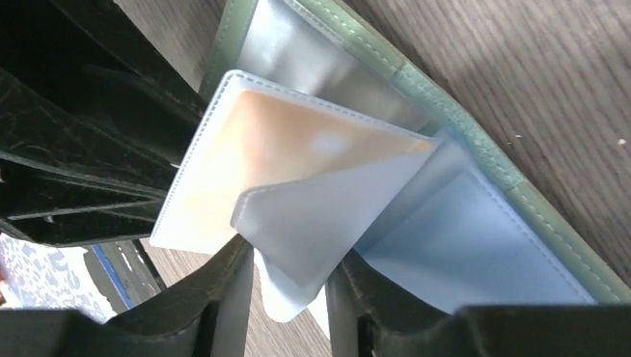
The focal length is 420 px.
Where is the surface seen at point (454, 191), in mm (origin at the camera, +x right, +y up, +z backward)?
(38, -4, -116)

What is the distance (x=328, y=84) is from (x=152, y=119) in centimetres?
5.8

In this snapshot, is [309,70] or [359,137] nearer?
[359,137]

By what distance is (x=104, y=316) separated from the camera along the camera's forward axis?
1.168 feet

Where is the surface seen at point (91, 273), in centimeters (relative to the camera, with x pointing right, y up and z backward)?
(-18.8, -8.0, -33.7)

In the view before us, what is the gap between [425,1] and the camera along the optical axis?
0.361 feet

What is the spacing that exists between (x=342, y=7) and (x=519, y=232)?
0.252 feet

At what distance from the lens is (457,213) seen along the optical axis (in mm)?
118

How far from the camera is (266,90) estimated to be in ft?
0.299

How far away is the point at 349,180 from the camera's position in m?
0.105

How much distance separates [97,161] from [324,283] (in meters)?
0.070

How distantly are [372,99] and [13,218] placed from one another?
0.381ft

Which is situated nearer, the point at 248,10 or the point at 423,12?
the point at 423,12

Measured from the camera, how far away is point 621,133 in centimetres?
9.5

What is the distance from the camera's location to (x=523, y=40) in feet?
0.329

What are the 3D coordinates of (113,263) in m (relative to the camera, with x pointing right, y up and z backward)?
(-0.154, -0.065, -0.307)

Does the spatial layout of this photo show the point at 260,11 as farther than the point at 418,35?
Yes

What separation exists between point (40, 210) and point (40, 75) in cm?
4.1

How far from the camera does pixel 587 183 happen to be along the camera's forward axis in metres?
0.102

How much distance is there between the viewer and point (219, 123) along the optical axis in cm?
9.5

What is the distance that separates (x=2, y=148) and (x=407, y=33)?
104 mm
